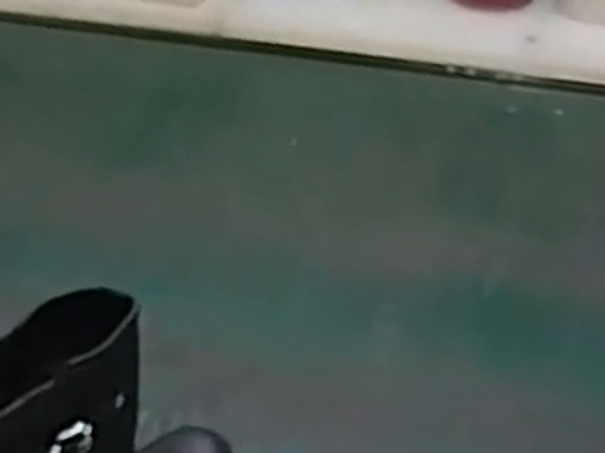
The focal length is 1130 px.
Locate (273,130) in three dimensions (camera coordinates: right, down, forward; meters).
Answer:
(-0.027, -0.091, 1.086)

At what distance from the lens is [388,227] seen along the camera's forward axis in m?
0.958

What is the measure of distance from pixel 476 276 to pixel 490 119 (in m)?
0.280

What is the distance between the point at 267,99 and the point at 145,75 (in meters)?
0.161

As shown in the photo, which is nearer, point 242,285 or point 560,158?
point 242,285

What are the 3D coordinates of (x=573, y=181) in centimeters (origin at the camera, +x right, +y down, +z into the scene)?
(25.1, -4.2, 103.5)

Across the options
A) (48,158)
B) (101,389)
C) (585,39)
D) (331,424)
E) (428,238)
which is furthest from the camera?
(585,39)

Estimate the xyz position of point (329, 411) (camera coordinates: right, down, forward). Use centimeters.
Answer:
(1.9, 12.7, 76.8)

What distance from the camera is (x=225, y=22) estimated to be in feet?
4.146

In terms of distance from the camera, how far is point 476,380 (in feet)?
2.612

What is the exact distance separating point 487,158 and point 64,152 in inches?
15.53

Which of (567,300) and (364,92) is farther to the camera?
(364,92)

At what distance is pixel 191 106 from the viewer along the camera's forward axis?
114.8 cm

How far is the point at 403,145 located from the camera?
1.076 m

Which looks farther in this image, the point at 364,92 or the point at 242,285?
the point at 364,92

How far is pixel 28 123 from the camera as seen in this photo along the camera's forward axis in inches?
44.78

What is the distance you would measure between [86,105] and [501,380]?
0.570m

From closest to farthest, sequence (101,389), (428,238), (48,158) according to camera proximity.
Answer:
(101,389), (428,238), (48,158)

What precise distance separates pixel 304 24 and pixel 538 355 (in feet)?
1.761

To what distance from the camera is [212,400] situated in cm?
77.0

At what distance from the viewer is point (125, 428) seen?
1.841 ft

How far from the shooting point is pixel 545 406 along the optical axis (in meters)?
0.766

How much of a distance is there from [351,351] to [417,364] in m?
0.050
